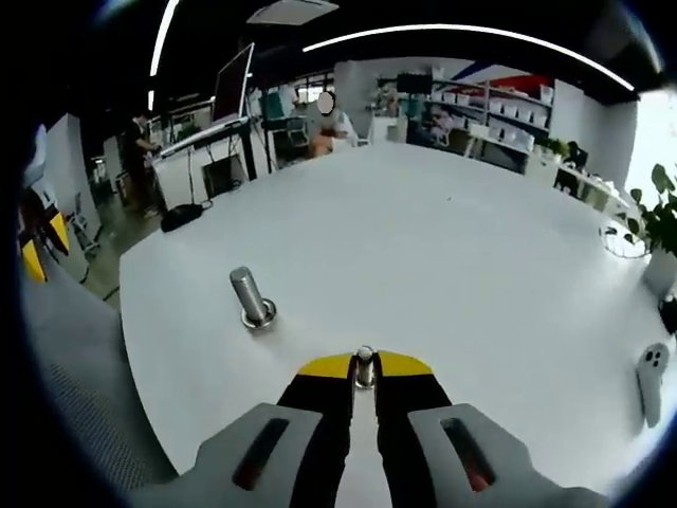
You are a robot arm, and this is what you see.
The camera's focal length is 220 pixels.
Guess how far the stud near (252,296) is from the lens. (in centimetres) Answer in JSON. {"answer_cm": 17.1}
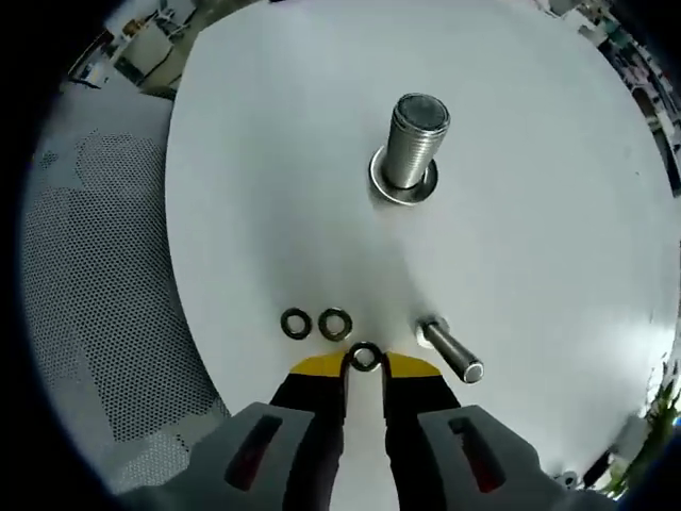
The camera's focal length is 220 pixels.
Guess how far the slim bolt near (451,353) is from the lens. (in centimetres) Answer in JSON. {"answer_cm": 7.5}
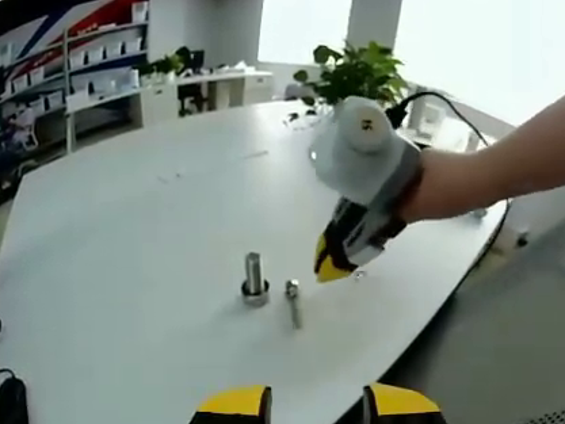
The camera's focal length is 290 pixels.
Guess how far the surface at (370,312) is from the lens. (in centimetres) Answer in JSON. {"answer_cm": 33.2}
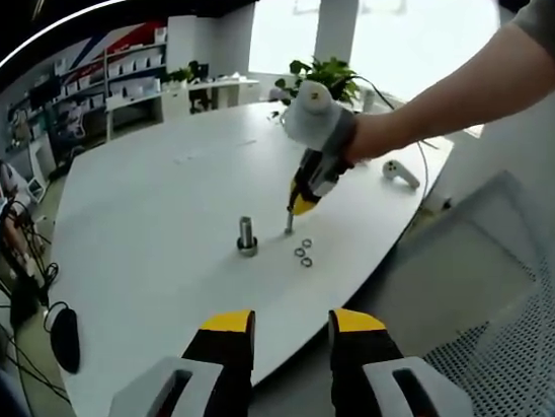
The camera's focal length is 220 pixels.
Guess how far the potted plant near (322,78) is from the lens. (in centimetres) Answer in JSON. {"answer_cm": 87.6}
